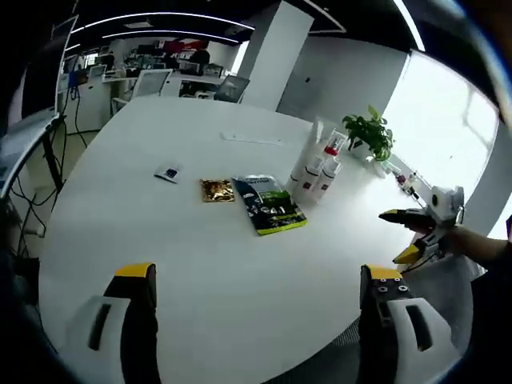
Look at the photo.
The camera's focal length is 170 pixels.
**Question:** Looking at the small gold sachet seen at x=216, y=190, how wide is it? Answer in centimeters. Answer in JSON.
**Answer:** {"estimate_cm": 6.3}

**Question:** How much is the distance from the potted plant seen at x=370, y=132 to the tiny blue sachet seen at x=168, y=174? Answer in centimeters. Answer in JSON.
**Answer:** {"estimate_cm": 104.6}

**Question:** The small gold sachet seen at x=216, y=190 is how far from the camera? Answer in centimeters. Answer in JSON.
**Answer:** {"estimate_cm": 32.4}

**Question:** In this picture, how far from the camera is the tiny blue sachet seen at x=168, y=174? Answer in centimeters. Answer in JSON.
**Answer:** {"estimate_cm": 31.2}

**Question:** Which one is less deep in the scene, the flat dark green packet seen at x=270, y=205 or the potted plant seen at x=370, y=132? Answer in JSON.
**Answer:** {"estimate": "flat dark green packet"}

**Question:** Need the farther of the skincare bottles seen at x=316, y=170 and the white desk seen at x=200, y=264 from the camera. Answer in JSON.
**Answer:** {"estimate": "skincare bottles"}

